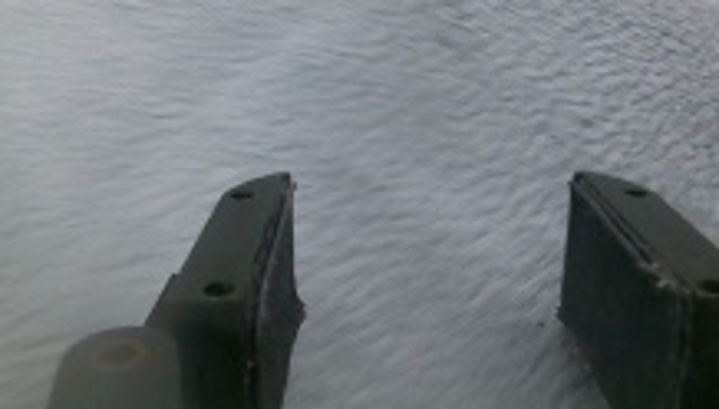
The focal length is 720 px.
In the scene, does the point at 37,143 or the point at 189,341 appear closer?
the point at 189,341

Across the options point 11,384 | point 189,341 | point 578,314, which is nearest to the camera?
point 189,341

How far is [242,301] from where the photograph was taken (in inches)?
2.69

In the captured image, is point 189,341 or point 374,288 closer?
point 189,341

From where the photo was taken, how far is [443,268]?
4.68 inches

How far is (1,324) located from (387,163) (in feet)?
0.287

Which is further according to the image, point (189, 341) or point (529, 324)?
point (529, 324)

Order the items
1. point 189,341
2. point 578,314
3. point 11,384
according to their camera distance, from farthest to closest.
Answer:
point 11,384
point 578,314
point 189,341

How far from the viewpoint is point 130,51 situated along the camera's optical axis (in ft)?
0.584

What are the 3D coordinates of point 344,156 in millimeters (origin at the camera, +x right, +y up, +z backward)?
(-3, 9, -141)

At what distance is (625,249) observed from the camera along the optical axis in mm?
84

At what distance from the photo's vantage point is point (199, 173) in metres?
0.154

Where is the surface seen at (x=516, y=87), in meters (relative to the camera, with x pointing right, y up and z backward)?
(0.032, 0.024, -0.145)

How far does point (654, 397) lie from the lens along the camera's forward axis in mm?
79

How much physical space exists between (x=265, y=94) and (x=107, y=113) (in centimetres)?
4.0

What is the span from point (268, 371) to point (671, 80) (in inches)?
3.99

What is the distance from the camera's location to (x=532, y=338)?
110mm

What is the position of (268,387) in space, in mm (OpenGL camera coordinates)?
(-10, -19, -77)

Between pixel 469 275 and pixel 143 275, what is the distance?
0.064m

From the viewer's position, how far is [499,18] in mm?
160

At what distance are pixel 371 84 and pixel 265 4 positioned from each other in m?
0.041

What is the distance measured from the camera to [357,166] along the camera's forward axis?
138mm

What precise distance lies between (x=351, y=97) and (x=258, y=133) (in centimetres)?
2.1
